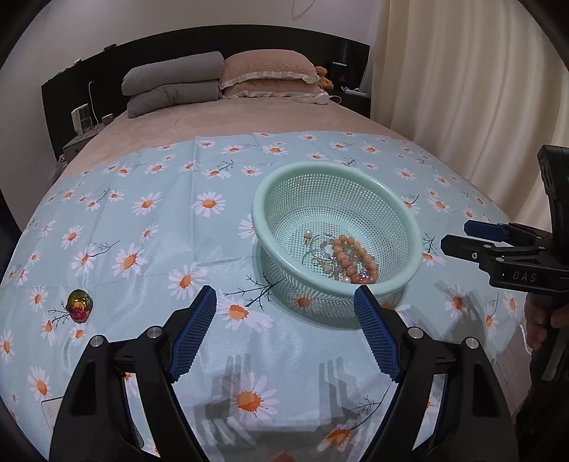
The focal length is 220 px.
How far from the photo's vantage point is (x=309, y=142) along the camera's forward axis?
0.58 m

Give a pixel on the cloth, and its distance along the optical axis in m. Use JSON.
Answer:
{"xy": [160, 248], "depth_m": 0.268}

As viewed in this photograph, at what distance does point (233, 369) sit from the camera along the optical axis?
173 mm

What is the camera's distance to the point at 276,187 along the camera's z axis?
27.4 centimetres

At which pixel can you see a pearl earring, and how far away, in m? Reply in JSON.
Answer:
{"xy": [308, 234], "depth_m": 0.311}

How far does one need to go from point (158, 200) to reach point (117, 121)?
109.3cm

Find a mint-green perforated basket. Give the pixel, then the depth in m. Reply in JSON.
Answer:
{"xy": [408, 227], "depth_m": 0.251}

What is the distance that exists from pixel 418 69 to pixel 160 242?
5.686 ft

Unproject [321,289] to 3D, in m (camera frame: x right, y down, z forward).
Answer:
(0.031, 0.049, 0.176)

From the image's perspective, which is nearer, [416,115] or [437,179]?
[437,179]

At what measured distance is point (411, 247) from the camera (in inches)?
9.05

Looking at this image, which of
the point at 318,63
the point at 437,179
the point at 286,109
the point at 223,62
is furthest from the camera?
the point at 318,63

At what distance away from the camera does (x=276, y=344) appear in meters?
0.20

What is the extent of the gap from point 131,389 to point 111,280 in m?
0.15

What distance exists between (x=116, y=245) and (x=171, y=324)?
284 millimetres

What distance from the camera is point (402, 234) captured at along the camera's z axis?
261 mm

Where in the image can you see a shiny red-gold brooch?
[79, 304]

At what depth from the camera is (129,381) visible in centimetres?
13.8

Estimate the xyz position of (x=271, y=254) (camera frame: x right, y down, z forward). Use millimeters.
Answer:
(-11, 21, 194)

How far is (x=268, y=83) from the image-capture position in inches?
46.78

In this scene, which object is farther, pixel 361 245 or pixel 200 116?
pixel 200 116
